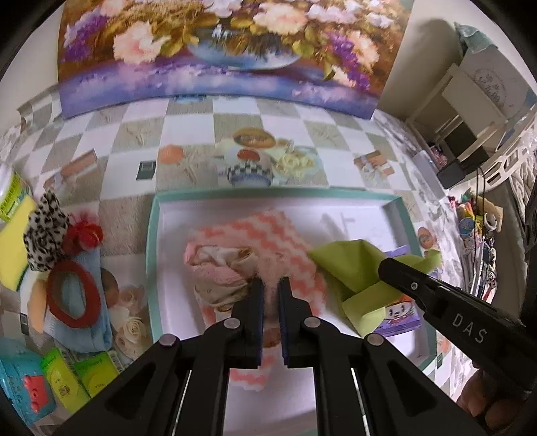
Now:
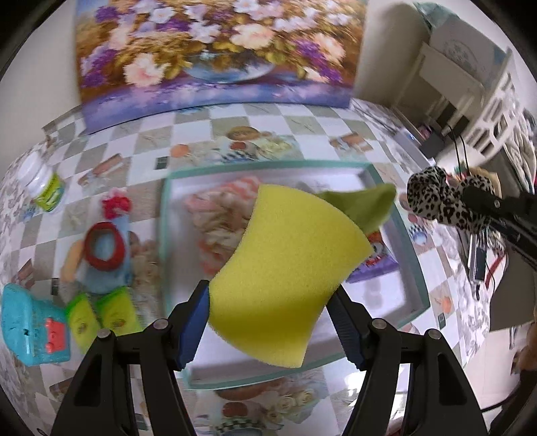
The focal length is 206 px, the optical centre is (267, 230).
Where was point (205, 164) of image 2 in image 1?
[205, 180]
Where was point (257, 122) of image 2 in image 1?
[272, 124]
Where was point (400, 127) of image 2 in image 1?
[416, 146]
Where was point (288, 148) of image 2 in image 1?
[309, 164]
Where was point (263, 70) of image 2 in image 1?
[286, 61]
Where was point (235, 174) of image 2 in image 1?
[245, 202]
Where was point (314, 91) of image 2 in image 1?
[339, 95]
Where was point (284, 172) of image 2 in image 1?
[308, 201]
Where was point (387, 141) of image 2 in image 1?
[406, 164]
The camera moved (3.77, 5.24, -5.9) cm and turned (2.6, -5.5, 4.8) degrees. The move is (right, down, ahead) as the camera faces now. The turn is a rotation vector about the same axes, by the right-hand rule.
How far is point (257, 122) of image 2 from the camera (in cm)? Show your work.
In image 1: (272, 124)
Lens distortion: too large to triangulate
Depth ≈ 32.3 cm
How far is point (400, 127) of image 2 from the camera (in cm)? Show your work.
In image 1: (416, 146)
Lens distortion: too large to triangulate
Depth ≈ 43.5 cm
